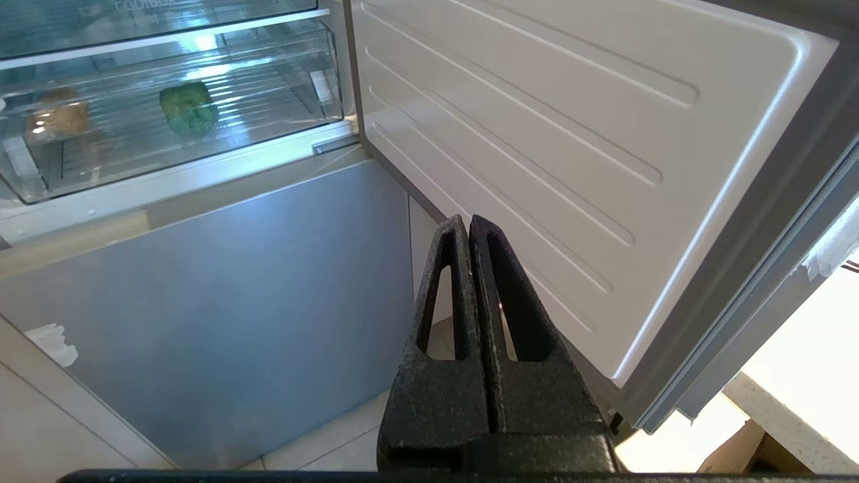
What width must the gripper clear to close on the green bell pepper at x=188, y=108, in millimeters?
66 mm.
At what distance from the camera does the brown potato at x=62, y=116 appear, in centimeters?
55.9 cm.
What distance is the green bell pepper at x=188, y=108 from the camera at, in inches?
24.7 in.
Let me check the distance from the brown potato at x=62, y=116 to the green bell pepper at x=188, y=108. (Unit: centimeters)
14.5 cm.
